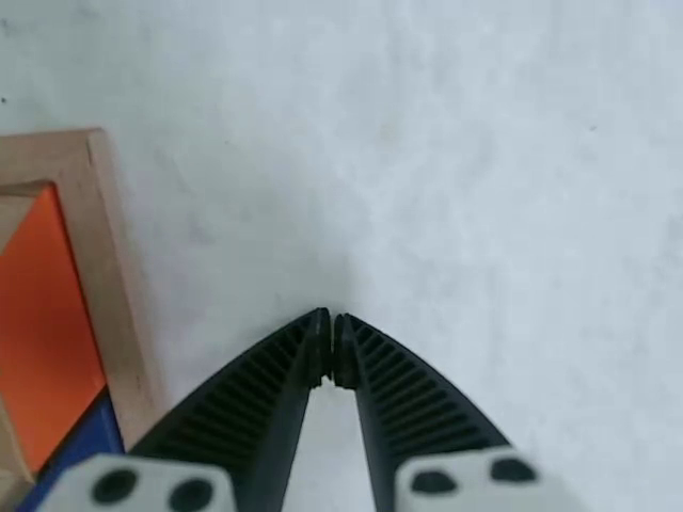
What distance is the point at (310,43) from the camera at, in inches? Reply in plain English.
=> The point at (310,43) is at a depth of 4.0 in.
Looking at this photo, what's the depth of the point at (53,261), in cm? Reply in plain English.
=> Measured from the camera, the point at (53,261) is 10.2 cm away.
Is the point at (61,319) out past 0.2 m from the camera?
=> no
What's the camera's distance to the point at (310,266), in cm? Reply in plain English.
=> The point at (310,266) lies at roughly 11.6 cm from the camera.
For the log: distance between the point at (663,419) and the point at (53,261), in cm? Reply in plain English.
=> The real-world distance between the point at (663,419) and the point at (53,261) is approximately 15.9 cm.
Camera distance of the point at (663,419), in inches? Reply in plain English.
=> The distance from the camera to the point at (663,419) is 5.3 in.
